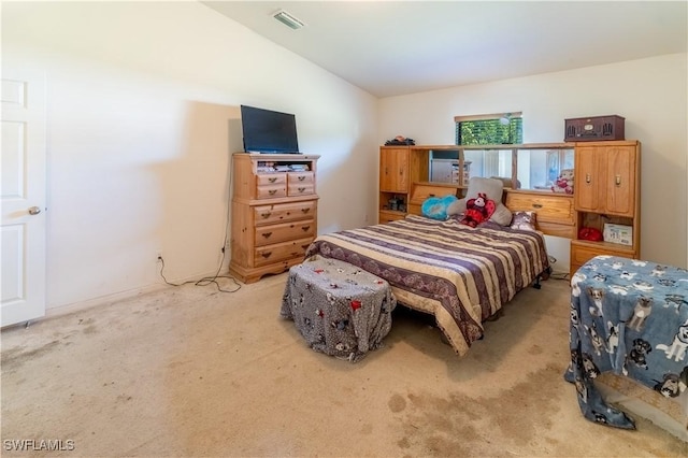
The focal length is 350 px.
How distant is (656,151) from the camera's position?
134 inches

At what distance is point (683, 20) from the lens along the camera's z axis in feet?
9.17

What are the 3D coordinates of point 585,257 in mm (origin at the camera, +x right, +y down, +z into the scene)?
(2454, 290, 3516)

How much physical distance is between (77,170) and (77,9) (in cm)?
136

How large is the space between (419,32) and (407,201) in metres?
2.30

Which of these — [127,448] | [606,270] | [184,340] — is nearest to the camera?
[127,448]

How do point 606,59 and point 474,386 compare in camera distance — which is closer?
point 474,386

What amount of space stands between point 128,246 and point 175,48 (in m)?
2.06

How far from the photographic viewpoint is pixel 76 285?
3.11 m

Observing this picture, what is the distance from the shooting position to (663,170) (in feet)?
11.1

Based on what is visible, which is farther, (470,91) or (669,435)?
(470,91)

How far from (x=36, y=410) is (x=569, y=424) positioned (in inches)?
110

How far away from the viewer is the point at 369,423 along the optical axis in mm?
1768

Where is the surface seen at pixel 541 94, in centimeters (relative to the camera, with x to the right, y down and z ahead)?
(234, -160, 410)

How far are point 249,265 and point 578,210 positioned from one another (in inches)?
140

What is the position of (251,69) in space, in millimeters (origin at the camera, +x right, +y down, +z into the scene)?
(-1121, -1924, 4168)

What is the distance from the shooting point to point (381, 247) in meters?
2.96

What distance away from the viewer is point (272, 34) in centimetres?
413

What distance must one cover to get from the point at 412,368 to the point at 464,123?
148 inches

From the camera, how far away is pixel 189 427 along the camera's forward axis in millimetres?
1735

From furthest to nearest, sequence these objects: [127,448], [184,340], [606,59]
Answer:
1. [606,59]
2. [184,340]
3. [127,448]

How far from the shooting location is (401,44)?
382 centimetres

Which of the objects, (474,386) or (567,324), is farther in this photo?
(567,324)
